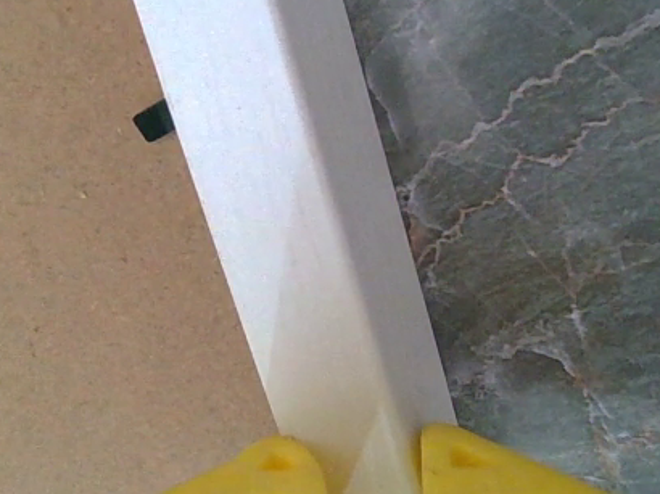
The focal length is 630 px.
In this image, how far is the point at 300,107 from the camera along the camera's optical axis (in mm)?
75

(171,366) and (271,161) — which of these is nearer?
(271,161)

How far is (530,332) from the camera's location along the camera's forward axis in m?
0.100

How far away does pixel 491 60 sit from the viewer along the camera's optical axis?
0.292 ft

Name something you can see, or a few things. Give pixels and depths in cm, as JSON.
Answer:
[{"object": "board", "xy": [5, 166], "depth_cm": 12.7}]

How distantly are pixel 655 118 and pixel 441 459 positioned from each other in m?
0.055

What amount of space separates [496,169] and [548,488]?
1.78 inches

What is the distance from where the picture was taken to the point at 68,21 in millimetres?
112

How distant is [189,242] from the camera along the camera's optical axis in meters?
0.117

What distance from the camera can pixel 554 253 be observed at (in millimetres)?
95

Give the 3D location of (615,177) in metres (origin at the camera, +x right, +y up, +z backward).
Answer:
(0.041, 0.010, -0.088)

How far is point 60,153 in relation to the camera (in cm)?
12.1

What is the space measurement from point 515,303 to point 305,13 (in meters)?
0.054

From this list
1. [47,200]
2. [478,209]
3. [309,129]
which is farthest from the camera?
[47,200]

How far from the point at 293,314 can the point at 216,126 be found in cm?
2.6

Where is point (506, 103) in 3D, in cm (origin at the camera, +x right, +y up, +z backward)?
(2.6, 2.1, -9.0)

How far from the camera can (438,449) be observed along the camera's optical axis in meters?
0.082

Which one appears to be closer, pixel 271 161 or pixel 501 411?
pixel 271 161
